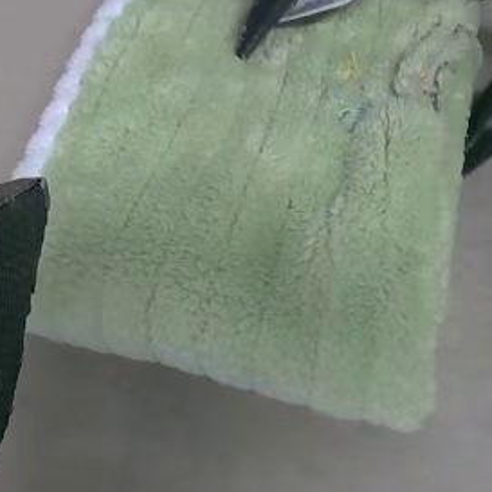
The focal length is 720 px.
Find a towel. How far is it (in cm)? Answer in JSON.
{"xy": [251, 229], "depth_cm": 17.4}
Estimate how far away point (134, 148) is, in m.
0.192
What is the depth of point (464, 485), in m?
0.150
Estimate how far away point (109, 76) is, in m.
0.208
